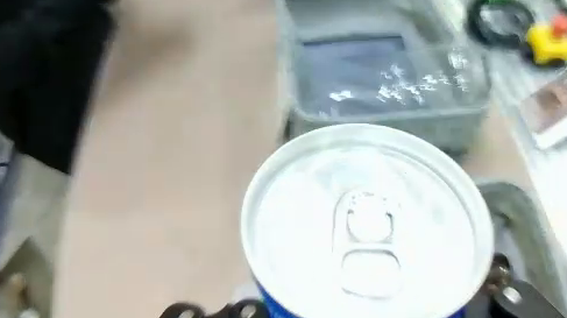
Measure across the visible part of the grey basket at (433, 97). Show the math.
Physical span: about 22.1 cm
Edge pixels: (281, 53), (487, 71)
Apparent span = sqrt((487 - 281)^2 + (71 - 53)^2) = 207 px
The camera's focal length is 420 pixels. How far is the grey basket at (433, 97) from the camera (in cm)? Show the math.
Depth = focal length * physical span / apparent span = 420 * 22.1 / 207 = 44.8 cm
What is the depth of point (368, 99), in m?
0.448
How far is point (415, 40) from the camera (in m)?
0.614
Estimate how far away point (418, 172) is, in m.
0.106
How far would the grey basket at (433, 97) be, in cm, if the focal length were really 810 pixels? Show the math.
Depth = focal length * physical span / apparent span = 810 * 22.1 / 207 = 86.5 cm
